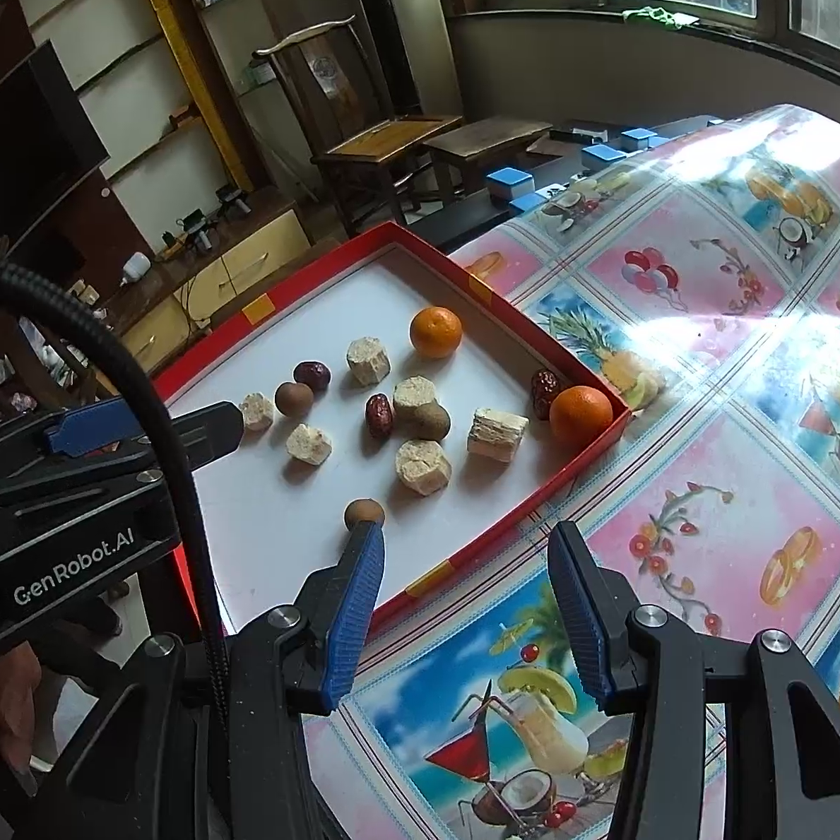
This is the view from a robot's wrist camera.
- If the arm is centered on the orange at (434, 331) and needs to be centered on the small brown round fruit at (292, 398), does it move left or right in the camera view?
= left
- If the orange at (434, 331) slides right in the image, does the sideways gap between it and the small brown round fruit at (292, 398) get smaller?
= no
